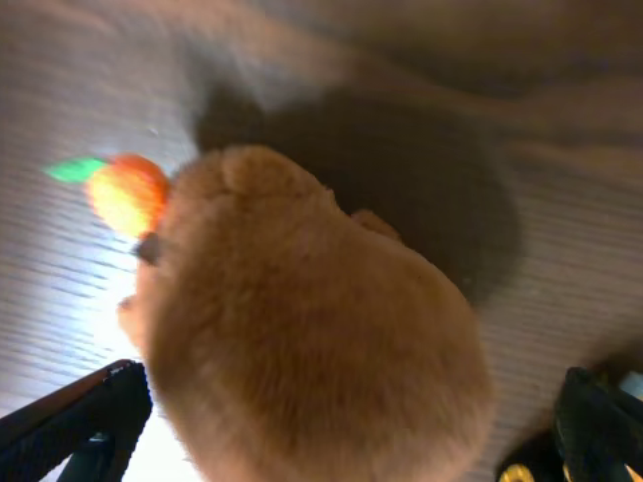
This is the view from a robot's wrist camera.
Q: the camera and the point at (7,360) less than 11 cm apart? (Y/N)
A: N
